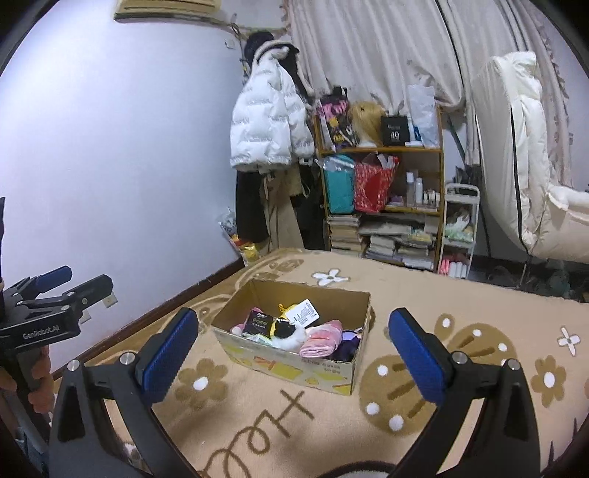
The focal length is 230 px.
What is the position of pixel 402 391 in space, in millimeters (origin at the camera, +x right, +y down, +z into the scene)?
(178, 241, 281)

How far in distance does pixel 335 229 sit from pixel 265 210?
1.442 feet

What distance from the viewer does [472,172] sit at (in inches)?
32.75

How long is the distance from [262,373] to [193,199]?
1.186 m

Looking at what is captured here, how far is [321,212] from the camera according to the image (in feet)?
4.692

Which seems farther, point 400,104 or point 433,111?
point 400,104

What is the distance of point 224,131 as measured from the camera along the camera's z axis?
1.346m

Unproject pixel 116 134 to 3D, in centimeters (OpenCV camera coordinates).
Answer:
(-94.5, -58.5, 82.6)

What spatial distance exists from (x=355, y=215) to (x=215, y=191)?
88.1cm

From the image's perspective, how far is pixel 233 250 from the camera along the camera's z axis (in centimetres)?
158.0

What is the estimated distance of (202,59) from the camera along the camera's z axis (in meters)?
1.065

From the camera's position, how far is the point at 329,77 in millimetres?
1146

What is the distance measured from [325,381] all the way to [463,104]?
4.519 feet

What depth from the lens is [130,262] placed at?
1029 millimetres

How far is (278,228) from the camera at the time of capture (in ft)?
4.677

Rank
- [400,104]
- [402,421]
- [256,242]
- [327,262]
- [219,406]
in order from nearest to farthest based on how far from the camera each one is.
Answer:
[402,421] < [219,406] < [327,262] < [400,104] < [256,242]

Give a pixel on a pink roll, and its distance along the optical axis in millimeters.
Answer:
(320, 342), 272 millimeters

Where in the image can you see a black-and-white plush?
(287, 333)

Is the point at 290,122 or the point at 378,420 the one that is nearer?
the point at 378,420
